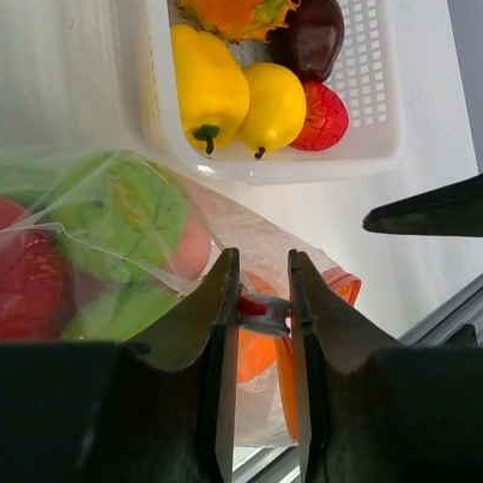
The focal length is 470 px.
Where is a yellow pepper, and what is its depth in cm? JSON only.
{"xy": [213, 88], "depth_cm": 33.5}
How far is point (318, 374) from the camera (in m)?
0.07
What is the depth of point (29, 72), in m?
0.32
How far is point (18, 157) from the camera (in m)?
0.31
